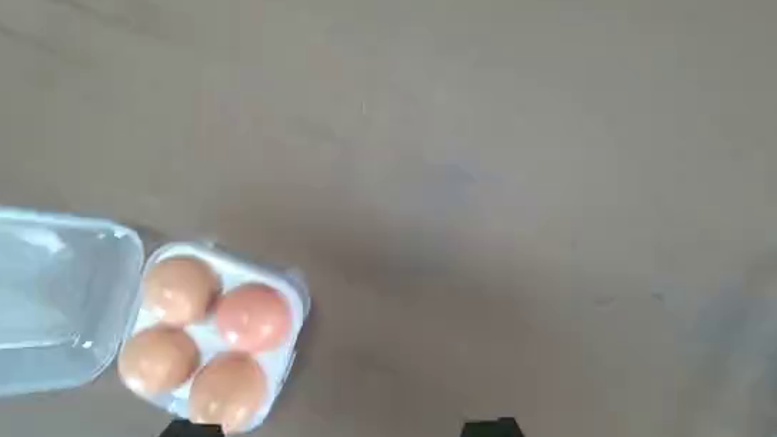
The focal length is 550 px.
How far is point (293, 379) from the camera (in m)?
0.372
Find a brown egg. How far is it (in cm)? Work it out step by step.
Position in the image: (159, 359)
Edges: (143, 330), (172, 389)
Apparent span = sqrt((172 - 143)^2 + (389 - 330)^2) = 66 px
Physical span: about 3.9 cm
Distance from the camera = focal length * physical span / apparent span = 550 * 3.9 / 66 = 32.5 cm
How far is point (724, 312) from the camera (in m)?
0.344
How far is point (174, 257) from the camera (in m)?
0.323
